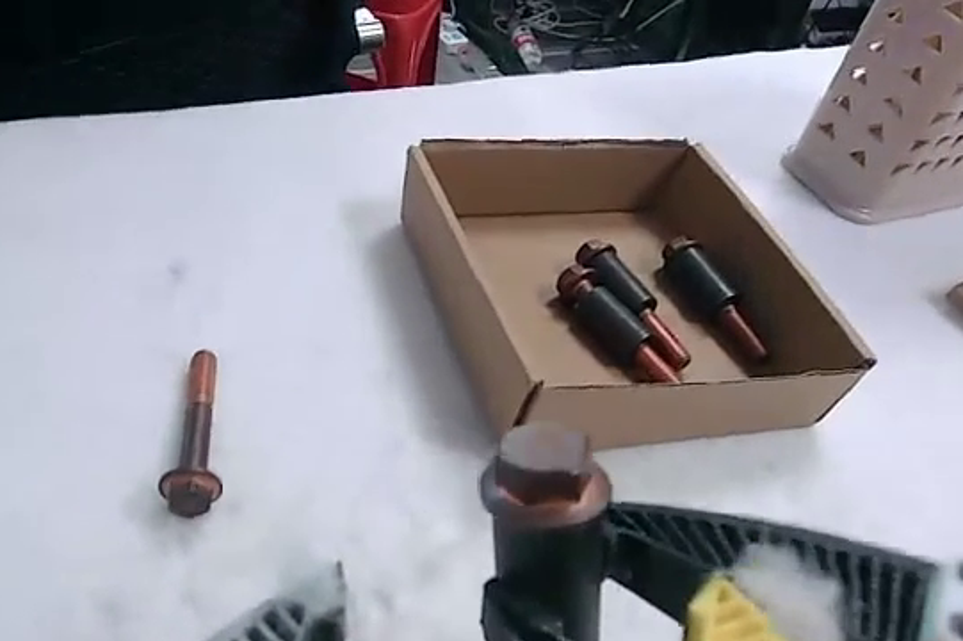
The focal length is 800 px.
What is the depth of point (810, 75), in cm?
56.0
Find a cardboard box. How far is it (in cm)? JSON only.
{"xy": [679, 405], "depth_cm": 30.3}
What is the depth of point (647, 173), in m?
0.409
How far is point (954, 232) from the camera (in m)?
0.461
